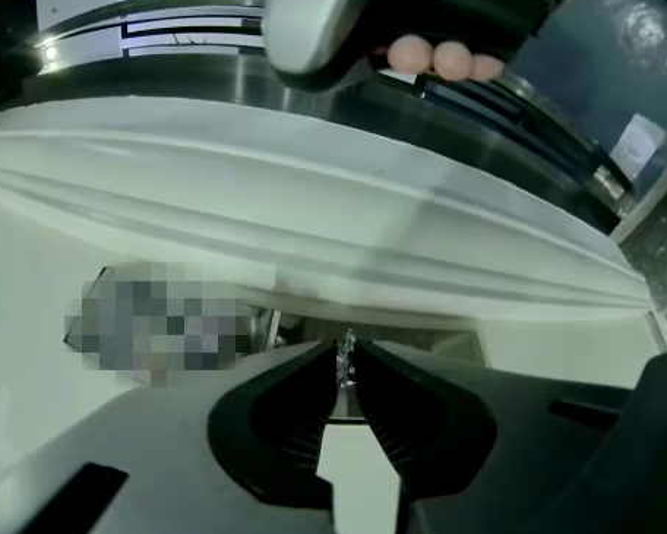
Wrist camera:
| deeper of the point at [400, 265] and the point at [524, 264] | The point at [524, 264]. |
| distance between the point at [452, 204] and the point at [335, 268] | 0.137 m. |
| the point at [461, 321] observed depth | 0.184 m. |
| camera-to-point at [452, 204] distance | 0.193 m. |
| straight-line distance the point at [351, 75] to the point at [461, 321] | 0.203 m. |
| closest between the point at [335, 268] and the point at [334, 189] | The point at [335, 268]. |
